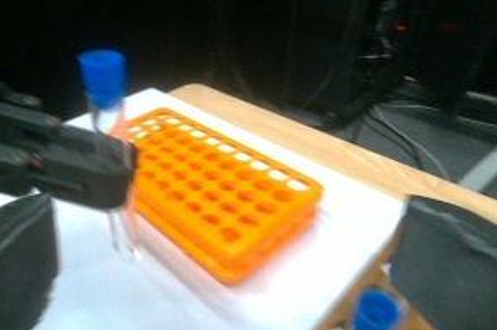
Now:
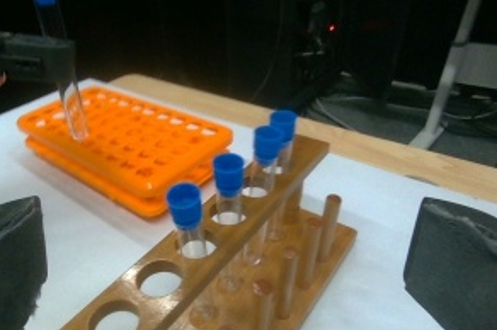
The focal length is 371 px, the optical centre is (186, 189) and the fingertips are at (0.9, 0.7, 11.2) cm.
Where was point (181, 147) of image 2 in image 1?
[268, 203]
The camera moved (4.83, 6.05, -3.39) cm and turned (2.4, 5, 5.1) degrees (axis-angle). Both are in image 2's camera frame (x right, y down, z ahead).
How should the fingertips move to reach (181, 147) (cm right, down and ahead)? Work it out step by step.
Match in image 1: (268, 203)
Lens distortion: small
With the camera's turn undone = (268, 203) rotated by (-2.4, -5, -5.1) degrees = (236, 212)
Parallax in y = 212 - 147 = 65 px
Pixels from centre = 212 - 189 = 23 px
Depth = (focal length × move down - pixels from centre × move ahead) / parallax = (371 × 6.05 - 23 × (-3.39)) / 65 = (2244.55 - (-77.97)) / 65 = 2322.52 / 65 = 35.7 cm
Right of the camera = (x - centre x) × depth / focal length = (181 - 186) × 35.7 / 371 = -0.5 cm
Down from the camera = (y - centre y) × depth / focal length = (147 - 189) × 35.7 / 371 = -4.0 cm
From the fingertips = (right, down, depth) - fingertips = (-0.5, -4.0, 35.7) - (0.9, 0.7, 11.2) = (-1.4, -4.7, 24.5) cm
Between the fingers? no
